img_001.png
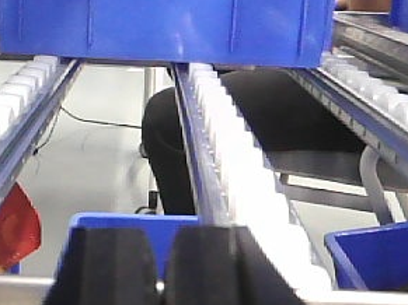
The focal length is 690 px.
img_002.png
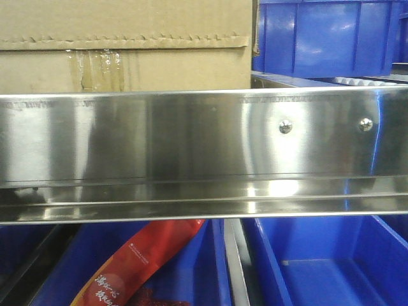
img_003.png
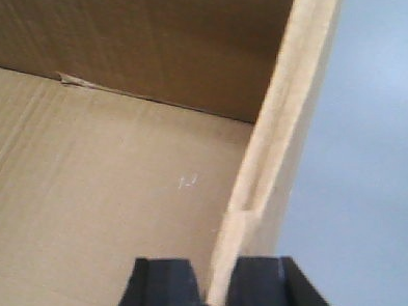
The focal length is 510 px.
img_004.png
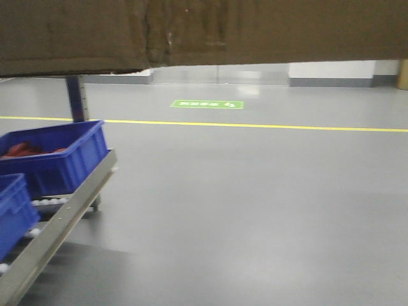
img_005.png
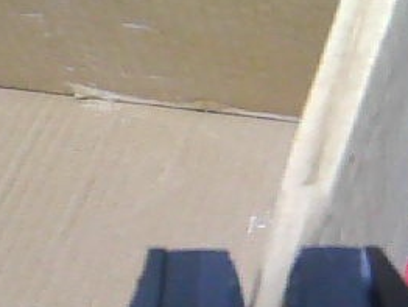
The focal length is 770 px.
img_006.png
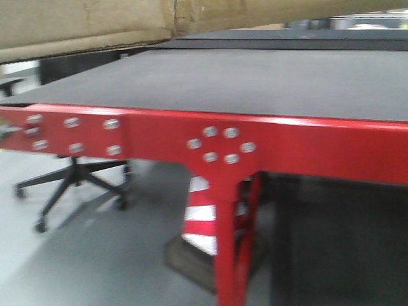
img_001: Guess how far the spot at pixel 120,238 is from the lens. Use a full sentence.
The distance between the lens and the spot at pixel 120,238 is 103 millimeters.
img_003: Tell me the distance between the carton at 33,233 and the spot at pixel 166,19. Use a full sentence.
The straight-line distance between the carton at 33,233 and the spot at pixel 166,19 is 158 millimeters.
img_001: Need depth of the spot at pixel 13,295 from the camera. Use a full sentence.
The scene depth at the spot at pixel 13,295 is 181 millimeters.
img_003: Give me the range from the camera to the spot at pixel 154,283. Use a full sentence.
As far as I can tell, the spot at pixel 154,283 is 99 millimeters from the camera.
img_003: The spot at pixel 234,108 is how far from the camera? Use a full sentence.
Looking through the camera, the spot at pixel 234,108 is about 344 millimeters away.
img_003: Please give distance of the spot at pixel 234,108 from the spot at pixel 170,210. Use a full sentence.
The distance separating the spot at pixel 234,108 and the spot at pixel 170,210 is roughly 80 millimeters.
